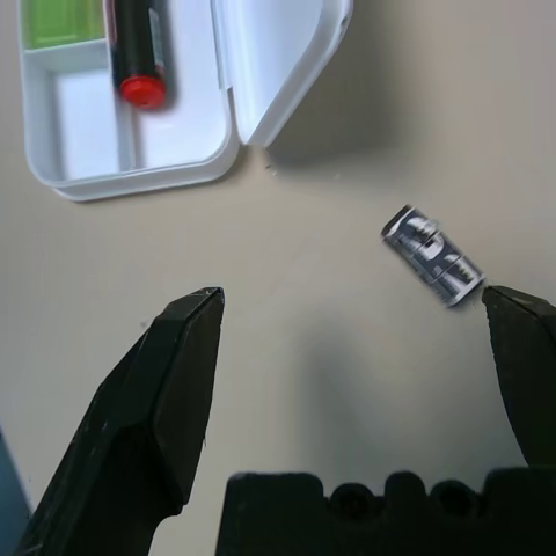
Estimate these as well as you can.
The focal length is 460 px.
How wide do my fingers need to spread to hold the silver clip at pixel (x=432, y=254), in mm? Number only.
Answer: 19
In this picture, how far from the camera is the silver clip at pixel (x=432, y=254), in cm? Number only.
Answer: 18.1
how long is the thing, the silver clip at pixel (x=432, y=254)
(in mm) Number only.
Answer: 43
